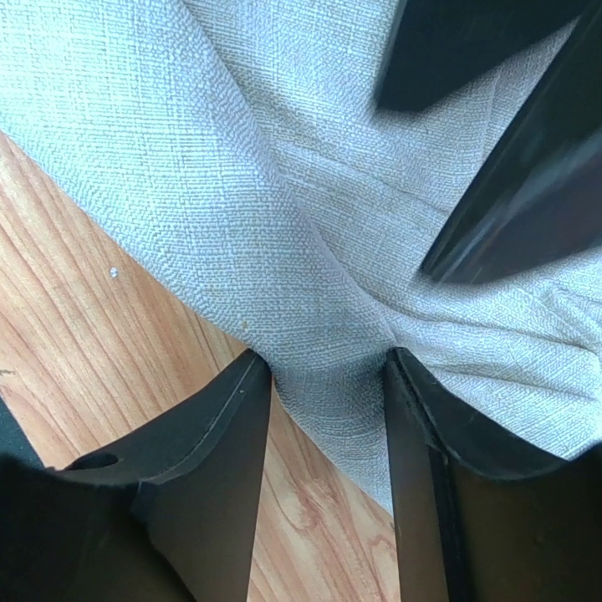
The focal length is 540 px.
Prompt: How far forward along the gripper's pointing direction does the fabric located at x=184, y=105 sit relative to the gripper's fingertips?
Response: 0.9 in

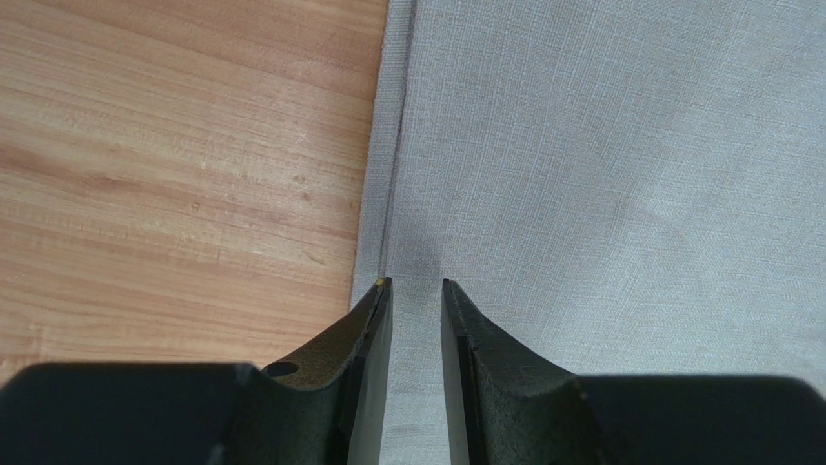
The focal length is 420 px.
Prompt: How far forward along the gripper's pointing direction does the cloth located at x=595, y=183 sit relative to the gripper's fingertips?
Response: 1.4 in

